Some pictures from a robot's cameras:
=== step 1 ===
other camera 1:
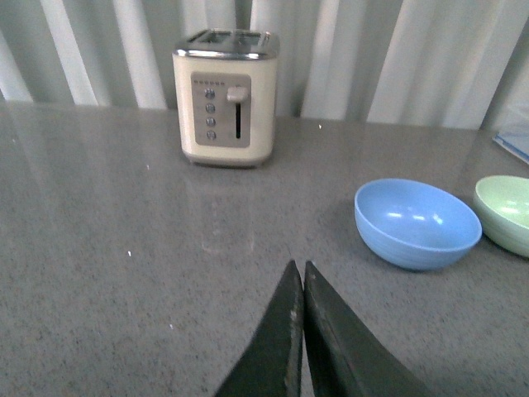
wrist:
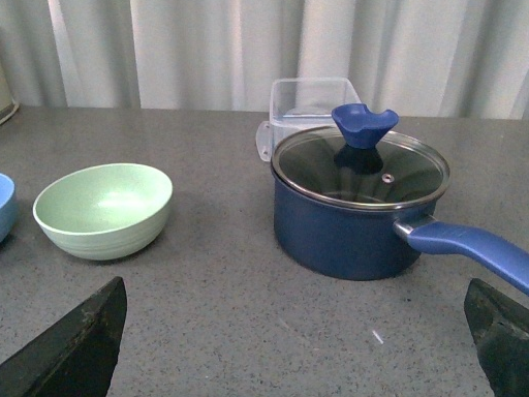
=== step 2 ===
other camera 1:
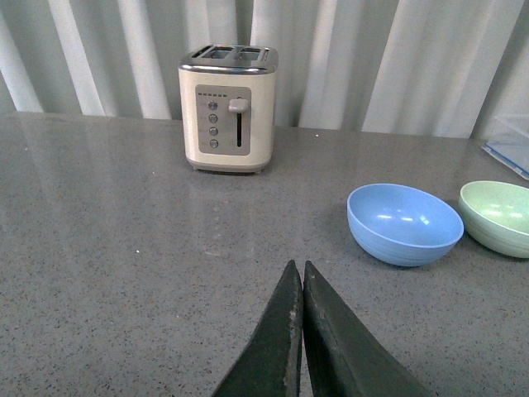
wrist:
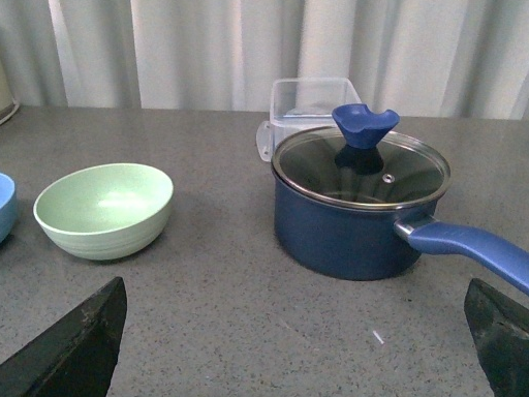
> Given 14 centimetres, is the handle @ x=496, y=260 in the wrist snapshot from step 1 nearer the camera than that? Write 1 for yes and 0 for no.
0
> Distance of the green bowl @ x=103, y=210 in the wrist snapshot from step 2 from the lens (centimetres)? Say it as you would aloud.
Forty-six centimetres
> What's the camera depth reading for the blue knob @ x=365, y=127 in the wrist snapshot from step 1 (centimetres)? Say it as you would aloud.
Thirty-six centimetres
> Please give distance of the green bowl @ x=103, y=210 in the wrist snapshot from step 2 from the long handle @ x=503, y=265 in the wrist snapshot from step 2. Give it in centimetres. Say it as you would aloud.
Thirty-nine centimetres
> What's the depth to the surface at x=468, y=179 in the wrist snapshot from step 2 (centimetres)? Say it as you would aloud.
Fifty-six centimetres
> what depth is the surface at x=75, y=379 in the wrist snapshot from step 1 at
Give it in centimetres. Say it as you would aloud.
Eight centimetres
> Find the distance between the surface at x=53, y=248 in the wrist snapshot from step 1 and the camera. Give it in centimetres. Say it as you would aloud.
Forty-two centimetres
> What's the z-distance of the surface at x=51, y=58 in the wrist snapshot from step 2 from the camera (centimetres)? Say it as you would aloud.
Seventy-five centimetres
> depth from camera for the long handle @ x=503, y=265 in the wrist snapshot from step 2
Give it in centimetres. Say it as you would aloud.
Twenty-six centimetres
